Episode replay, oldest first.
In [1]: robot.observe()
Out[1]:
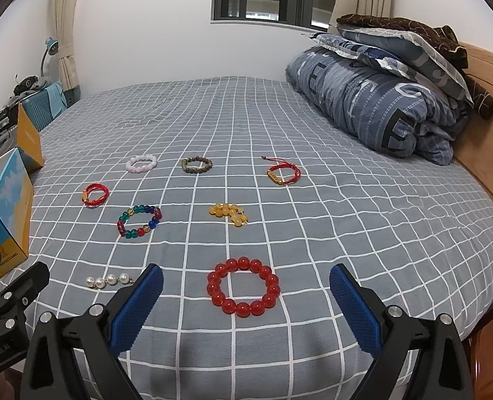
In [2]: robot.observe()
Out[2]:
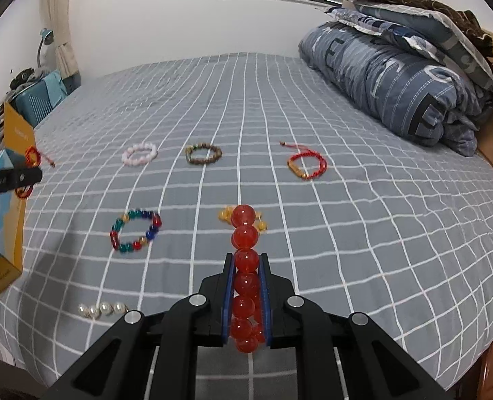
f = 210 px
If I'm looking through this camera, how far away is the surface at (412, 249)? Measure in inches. Estimated at 7.6 inches.
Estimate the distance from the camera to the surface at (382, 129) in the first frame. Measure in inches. The depth is 17.9 inches.
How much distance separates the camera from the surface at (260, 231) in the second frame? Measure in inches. Roughly 8.8 inches.
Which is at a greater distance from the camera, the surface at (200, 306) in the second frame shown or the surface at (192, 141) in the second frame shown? My answer is the surface at (192, 141) in the second frame shown.
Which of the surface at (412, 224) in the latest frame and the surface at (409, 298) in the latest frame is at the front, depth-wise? The surface at (409, 298) in the latest frame is the nearer one.
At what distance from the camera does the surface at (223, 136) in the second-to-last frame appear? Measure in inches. The camera is 20.9 inches from the surface at (223, 136) in the second-to-last frame.
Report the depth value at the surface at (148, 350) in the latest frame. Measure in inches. The camera is 2.1 inches from the surface at (148, 350) in the latest frame.
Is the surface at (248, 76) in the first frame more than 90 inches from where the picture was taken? No
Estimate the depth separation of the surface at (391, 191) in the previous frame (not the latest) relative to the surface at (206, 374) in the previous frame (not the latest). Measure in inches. 8.4 inches.
